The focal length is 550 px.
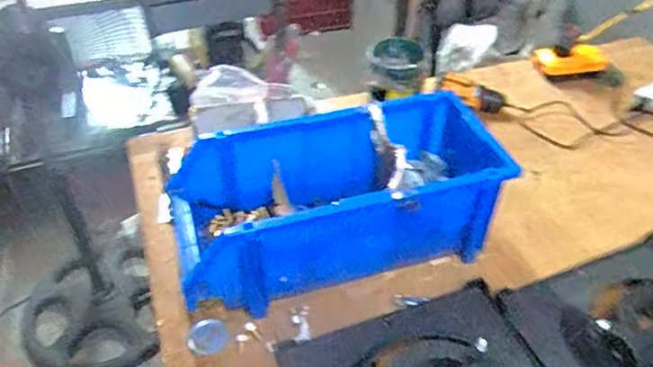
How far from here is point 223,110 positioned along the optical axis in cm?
96.3

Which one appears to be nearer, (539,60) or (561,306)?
(561,306)

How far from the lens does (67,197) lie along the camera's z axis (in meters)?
1.855

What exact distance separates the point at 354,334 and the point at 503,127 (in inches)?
21.92

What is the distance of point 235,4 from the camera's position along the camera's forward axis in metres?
1.794

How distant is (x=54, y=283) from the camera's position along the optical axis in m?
1.740

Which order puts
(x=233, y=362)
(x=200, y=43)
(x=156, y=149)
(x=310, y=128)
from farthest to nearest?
(x=200, y=43)
(x=156, y=149)
(x=310, y=128)
(x=233, y=362)

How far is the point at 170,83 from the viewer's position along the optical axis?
2112 mm

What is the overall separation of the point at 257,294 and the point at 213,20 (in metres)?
1.370

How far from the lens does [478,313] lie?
718 mm

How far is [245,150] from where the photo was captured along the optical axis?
0.779 meters

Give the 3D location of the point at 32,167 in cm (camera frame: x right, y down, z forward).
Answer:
(-98.4, -5.3, 182.9)

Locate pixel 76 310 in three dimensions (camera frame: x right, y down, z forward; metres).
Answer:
(-0.730, 0.372, 1.596)

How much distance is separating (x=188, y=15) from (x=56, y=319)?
102.3 cm

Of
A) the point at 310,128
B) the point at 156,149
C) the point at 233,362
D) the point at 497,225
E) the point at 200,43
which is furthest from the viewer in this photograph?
the point at 200,43

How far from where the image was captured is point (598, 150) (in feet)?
3.297

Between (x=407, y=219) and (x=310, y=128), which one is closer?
(x=407, y=219)

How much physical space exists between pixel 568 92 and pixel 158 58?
157.6cm

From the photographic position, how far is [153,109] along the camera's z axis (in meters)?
2.096

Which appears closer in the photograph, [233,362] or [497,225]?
[233,362]

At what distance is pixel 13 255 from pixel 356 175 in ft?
4.506

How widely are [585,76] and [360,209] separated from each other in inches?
30.91

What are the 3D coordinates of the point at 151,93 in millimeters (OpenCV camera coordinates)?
(-679, -347, 2116)
